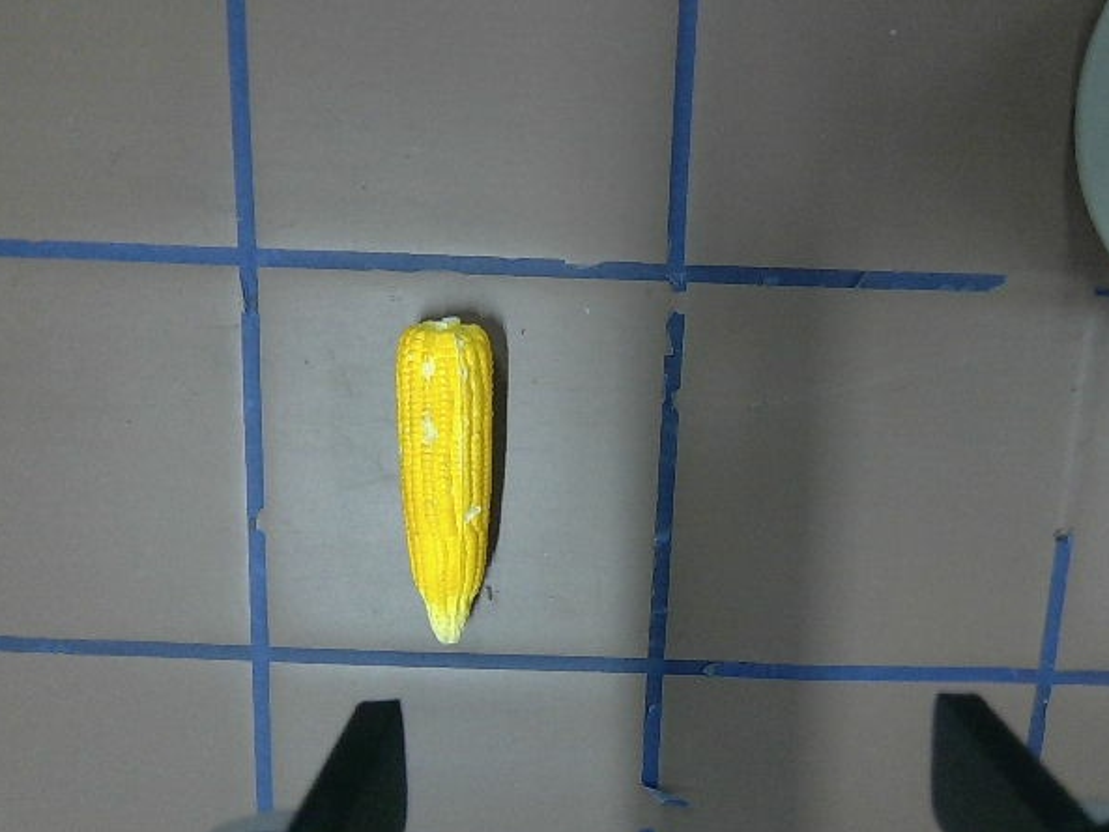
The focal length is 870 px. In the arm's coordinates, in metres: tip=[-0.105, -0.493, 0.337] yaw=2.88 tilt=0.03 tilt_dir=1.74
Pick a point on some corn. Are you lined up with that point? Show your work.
Corn: at (446, 358)
Spot straight below the gripper: (611, 422)
Gap right in the picture ~ -0.085 m
Gap up in the picture ~ 0.043 m
Picture right, in the arm's axes = (cos(yaw), sin(yaw)) = (cos(2.88), sin(2.88)) = (-0.966, 0.259)
Picture up, in the arm's axes = (-sin(yaw), cos(yaw)) = (-0.259, -0.966)
Move = gap right * picture right + gap up * picture up = -0.085 * (-0.966, 0.259) + 0.043 * (-0.259, -0.966) = (0.071, -0.064) m
Target = tip + move = (-0.105, -0.493) + (0.071, -0.064) = (-0.034, -0.557) m
Distance to move = sqrt(0.071**2 + (-0.064)**2) = 0.096 m
Lined up (within 0.02 m)? 0.096 >= 0.02, so no
